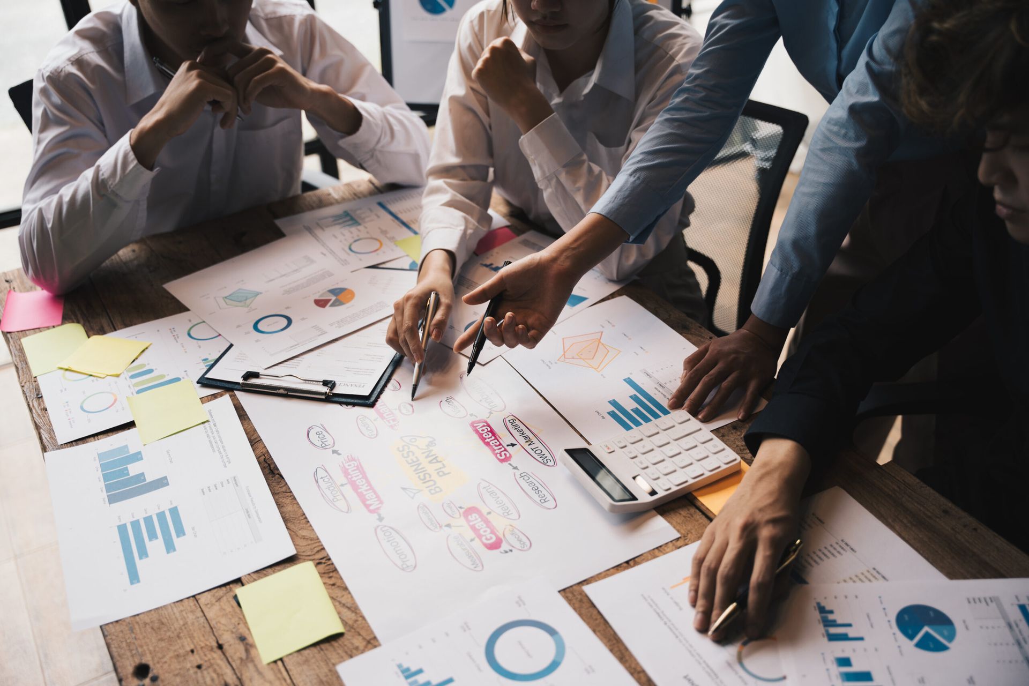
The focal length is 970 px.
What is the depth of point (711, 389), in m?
1.02
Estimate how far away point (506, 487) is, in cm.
93.5
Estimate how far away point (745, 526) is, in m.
0.84
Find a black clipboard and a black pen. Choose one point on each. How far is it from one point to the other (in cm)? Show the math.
Black clipboard: pixel (302, 385), depth ~ 106.7 cm
Black pen: pixel (483, 327), depth ~ 105.0 cm
Gap in the image plane ~ 21.0 cm
Depth gap = 106.7 - 105.0 = 1.7 cm
Straight-line distance = sqrt(gap in the image plane**2 + depth gap**2) = sqrt(21.0**2 + 1.7**2) = 21.1 cm
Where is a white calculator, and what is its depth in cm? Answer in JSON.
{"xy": [650, 463], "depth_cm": 94.1}
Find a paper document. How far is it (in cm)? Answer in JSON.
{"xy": [442, 491], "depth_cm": 93.2}
